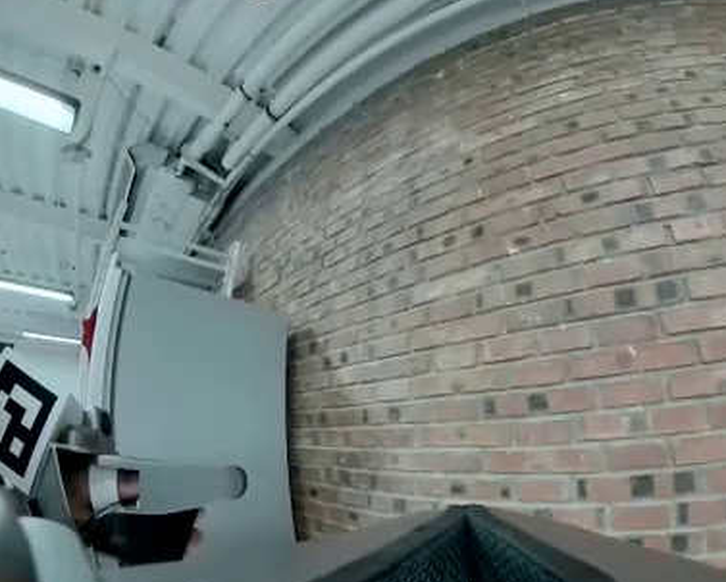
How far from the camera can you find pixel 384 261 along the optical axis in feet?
2.860

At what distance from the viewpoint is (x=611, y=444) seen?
325 millimetres

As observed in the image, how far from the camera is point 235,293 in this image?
1.654 metres

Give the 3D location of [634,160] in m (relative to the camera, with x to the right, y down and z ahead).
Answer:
(0.545, -0.330, 0.449)

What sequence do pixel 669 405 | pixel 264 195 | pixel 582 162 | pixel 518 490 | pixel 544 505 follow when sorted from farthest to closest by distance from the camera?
pixel 264 195
pixel 582 162
pixel 518 490
pixel 544 505
pixel 669 405

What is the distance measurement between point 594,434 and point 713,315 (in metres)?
0.318

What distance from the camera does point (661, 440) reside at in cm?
26.4

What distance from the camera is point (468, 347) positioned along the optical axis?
594 millimetres

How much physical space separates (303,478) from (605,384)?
3.108 feet

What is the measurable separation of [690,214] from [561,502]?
63.1 centimetres

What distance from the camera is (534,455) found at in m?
0.417

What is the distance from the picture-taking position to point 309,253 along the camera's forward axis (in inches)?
46.89

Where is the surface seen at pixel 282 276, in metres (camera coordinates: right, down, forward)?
(-0.340, -0.065, 1.300)

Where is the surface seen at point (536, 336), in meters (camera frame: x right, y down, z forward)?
(0.333, 0.079, 0.493)

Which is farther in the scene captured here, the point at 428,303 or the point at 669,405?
the point at 428,303

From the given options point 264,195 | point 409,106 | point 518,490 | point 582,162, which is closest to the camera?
point 518,490

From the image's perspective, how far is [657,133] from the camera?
0.424m

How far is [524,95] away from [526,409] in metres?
0.872

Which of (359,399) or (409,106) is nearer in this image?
(359,399)

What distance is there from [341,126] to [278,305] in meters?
0.868

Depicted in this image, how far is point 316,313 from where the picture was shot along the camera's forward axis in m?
1.038

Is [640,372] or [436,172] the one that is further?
[436,172]

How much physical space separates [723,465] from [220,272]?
1.924 meters
